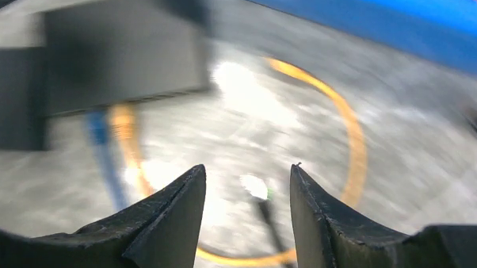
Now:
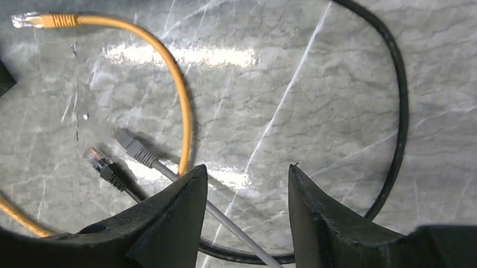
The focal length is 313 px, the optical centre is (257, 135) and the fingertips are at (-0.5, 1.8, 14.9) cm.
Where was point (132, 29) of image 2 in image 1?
[334, 99]
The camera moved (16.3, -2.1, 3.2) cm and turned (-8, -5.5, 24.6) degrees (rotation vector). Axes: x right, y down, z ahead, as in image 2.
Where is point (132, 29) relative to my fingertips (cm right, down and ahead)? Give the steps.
Same point in image 1: (334, 99)
Lens distortion: small
Corrected for the turn = (334, 99) rotated by (8, 5.5, -24.6) degrees = (336, 16)
Disparity in x = 336 − 132 = 204 px
Pixels from centre = 336 − 257 = 79 px
Depth = (focal length × move right − pixels from centre × move ahead) ÷ disparity = (313 × 16.3 − 79 × 3.2) ÷ 204 = (5101.9 − 252.8) ÷ 204 = 4849.1 ÷ 204 = 23.8 cm
Right of the camera = (x − centre x) × depth ÷ focal length = (132 − 257) × 23.8 ÷ 313 = -9.5 cm
Down from the camera = (y − centre y) × depth ÷ focal length = (29 − 135) × 23.8 ÷ 313 = -8.1 cm
From the fingertips = (right, down, depth) − fingertips = (-9.5, -8.1, 23.8) − (-0.5, 1.8, 14.9) = (-9.0, -9.9, 8.9) cm
Between the fingers? no
